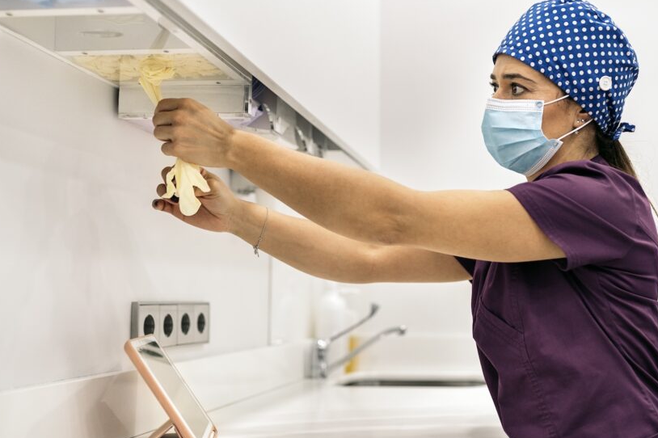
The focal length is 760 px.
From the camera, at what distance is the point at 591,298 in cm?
110

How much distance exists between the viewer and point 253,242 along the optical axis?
1331 millimetres

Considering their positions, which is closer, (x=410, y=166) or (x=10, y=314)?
(x=10, y=314)

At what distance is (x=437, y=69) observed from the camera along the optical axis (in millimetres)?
2535

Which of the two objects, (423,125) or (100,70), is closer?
(100,70)

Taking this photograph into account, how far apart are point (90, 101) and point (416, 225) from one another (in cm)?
56

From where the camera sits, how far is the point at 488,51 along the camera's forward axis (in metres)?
2.49

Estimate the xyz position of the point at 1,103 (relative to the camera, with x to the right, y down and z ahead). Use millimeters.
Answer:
(-429, -151, 985)

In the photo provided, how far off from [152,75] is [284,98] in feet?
0.81

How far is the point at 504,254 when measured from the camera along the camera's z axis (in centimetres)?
103

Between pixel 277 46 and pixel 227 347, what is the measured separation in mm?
818

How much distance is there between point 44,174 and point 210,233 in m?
0.60

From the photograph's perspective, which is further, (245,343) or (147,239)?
(245,343)

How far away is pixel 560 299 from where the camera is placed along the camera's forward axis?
111 centimetres

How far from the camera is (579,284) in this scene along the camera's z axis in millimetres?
1114

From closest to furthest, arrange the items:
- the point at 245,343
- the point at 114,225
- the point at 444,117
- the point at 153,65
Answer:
1. the point at 153,65
2. the point at 114,225
3. the point at 245,343
4. the point at 444,117

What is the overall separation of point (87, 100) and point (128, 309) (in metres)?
0.36

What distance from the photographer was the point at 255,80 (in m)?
1.08

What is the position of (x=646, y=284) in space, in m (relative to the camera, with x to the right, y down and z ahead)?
(0.46, 0.10, 1.12)

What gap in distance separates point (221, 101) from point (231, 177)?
2.24 ft

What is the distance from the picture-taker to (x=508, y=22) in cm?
247

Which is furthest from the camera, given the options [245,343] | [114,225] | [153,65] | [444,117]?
[444,117]

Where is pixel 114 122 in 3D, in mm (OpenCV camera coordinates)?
(-363, -163, 1277)
